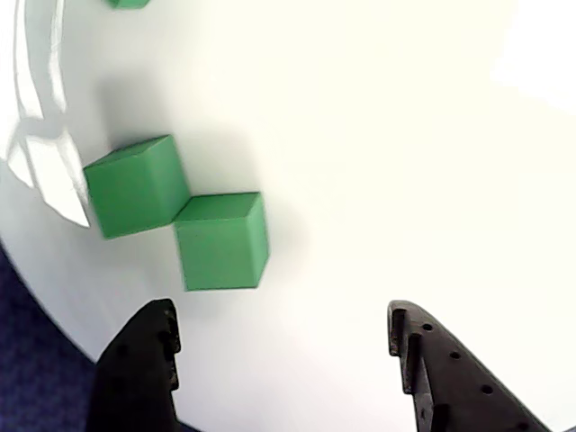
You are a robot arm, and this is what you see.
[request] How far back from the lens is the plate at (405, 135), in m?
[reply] 0.137
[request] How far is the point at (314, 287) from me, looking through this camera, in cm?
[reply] 15.2
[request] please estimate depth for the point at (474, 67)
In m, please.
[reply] 0.129
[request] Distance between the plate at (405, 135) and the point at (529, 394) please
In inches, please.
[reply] 4.3
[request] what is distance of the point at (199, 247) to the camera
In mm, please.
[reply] 125
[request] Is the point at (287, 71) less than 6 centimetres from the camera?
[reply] No.
